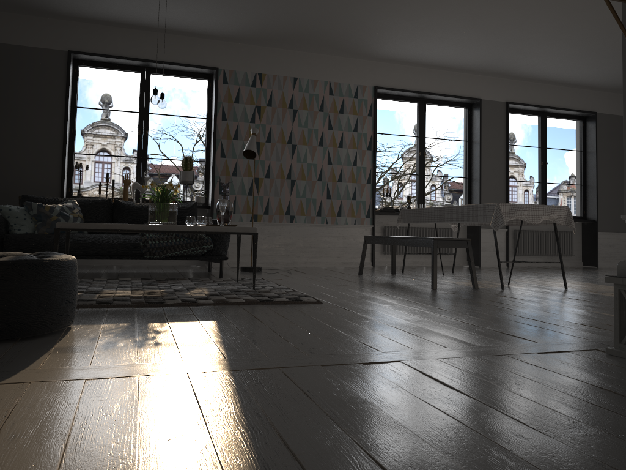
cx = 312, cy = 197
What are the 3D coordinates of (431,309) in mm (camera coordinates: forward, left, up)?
(3492, -768, -722)

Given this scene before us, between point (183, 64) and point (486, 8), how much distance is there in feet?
12.4

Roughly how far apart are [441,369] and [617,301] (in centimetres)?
88

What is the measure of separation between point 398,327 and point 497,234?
20.3 ft

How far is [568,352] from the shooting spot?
7.52ft

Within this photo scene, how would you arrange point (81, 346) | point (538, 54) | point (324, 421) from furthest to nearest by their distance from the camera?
point (538, 54), point (81, 346), point (324, 421)

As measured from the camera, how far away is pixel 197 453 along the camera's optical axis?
1.16 meters

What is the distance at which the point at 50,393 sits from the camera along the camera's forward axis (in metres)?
1.56

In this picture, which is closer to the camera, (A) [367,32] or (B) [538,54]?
(A) [367,32]

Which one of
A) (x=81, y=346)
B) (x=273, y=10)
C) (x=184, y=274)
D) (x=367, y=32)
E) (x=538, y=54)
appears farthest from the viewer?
(x=538, y=54)

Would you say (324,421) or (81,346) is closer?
(324,421)

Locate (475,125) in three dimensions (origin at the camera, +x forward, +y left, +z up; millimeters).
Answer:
(8503, -2561, 1134)

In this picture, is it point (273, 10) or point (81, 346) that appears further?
point (273, 10)

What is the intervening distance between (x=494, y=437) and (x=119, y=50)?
6.68m

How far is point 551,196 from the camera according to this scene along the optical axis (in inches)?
1853

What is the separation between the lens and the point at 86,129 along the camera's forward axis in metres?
35.5

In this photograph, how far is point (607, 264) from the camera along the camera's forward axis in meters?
9.09

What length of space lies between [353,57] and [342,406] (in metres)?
6.83

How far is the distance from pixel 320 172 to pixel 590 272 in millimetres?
4078

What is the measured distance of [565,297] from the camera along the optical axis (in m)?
4.37

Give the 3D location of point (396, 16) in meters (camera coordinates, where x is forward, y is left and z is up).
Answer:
(6.27, -0.97, 2.10)

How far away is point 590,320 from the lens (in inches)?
124

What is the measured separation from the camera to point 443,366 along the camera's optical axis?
197cm
